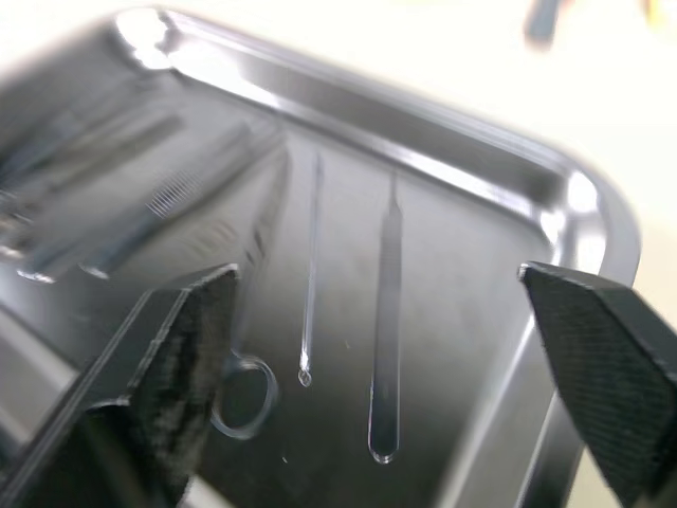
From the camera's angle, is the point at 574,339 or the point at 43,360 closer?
the point at 574,339

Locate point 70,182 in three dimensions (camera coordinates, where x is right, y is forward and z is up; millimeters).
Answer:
(-129, 197, 31)

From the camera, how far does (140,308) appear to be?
0.075 m

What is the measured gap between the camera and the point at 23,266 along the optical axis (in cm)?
17.0

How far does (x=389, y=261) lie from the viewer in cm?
17.3

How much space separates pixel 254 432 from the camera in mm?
132

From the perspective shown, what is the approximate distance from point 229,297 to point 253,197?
108 millimetres

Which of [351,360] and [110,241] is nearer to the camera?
[351,360]

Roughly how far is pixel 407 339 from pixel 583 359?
0.266ft

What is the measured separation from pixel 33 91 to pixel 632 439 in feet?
0.918

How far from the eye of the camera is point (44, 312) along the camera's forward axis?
0.157 meters

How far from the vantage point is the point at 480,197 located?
189 millimetres

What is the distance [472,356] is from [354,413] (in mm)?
47

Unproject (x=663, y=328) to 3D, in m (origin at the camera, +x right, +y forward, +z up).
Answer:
(0.051, 0.064, -0.013)

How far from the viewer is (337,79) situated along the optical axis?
0.707ft

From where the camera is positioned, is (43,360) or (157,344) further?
(43,360)

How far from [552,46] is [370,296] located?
22.6cm

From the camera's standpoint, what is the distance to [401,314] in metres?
0.158

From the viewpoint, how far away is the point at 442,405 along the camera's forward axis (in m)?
0.137

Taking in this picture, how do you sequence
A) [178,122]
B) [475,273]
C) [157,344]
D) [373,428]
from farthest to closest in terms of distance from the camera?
[178,122] > [475,273] > [373,428] > [157,344]

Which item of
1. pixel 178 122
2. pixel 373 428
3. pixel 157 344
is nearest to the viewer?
pixel 157 344

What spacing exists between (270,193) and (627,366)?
159 mm

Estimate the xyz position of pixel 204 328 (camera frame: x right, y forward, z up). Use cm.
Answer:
(-2.5, 7.6, -1.5)
